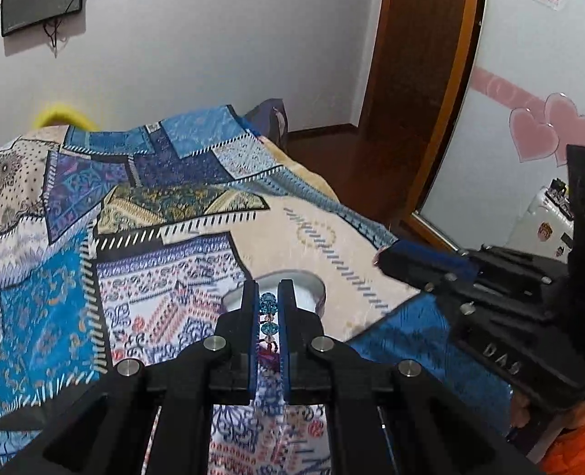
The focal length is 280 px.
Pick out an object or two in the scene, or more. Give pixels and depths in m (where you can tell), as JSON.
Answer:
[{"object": "blue beaded bracelet", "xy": [267, 315]}, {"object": "heart box", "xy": [312, 292], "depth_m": 0.269}]

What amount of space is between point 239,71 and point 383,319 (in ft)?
4.907

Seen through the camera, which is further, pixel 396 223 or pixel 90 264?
pixel 396 223

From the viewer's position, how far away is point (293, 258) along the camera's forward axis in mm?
337

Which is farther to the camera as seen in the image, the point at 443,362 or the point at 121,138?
the point at 121,138

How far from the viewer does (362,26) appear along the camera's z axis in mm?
1557

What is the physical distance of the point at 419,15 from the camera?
124.7 cm

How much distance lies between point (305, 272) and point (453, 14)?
1831 mm

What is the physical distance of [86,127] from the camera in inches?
38.75

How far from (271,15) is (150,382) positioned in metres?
1.684

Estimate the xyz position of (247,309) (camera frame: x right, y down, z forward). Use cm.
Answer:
(-1.6, 2.6, 10.0)

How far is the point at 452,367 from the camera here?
0.226 m

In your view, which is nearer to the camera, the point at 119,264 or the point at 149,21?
the point at 119,264

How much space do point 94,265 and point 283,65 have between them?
162.5 cm

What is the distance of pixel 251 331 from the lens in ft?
0.290

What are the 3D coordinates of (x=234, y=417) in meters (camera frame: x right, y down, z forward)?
(-0.043, 0.148, 0.191)

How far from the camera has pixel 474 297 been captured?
11.1 centimetres

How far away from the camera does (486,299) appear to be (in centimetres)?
10.7
